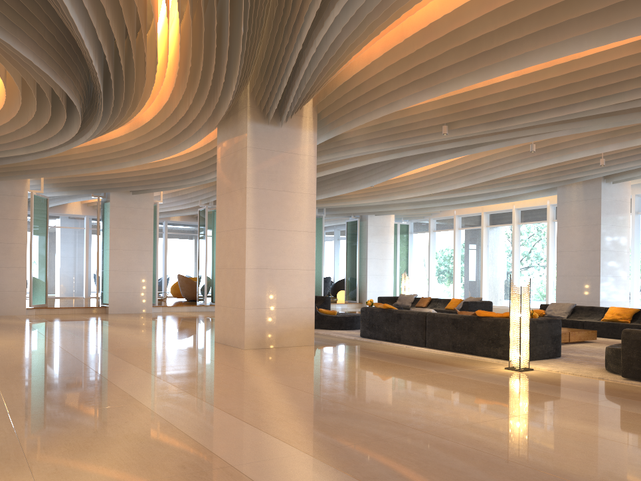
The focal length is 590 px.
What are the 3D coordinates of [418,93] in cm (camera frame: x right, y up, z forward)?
(133, 198, 806)

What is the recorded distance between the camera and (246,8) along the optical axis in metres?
6.26

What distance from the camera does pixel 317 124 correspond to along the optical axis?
10.3 metres

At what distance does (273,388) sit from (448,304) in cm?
1058

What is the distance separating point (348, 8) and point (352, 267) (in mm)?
17163

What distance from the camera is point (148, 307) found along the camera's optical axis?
17.8 m

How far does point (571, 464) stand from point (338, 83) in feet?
21.6

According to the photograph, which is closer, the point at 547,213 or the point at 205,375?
the point at 205,375

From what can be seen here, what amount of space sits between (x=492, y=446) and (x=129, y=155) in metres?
11.0

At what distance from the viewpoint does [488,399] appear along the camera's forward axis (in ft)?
17.6

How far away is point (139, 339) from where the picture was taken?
1034 cm

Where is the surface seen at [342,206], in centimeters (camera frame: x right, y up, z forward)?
(74, 111, 1977)

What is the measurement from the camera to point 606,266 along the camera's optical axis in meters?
14.0

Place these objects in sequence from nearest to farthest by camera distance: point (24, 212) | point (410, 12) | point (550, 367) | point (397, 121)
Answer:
point (410, 12) < point (550, 367) < point (397, 121) < point (24, 212)

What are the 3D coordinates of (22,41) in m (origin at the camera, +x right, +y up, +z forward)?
(-3.17, 2.11, 6.56)

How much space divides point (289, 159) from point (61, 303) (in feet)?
40.9

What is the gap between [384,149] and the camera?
1106cm

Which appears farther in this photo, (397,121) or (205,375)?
(397,121)

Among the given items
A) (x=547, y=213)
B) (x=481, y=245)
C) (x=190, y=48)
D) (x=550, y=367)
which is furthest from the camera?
(x=481, y=245)

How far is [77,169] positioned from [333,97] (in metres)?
7.67

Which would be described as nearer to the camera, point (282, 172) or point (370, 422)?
point (370, 422)

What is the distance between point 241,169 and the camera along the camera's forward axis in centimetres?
939

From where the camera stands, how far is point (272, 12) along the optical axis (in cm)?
678
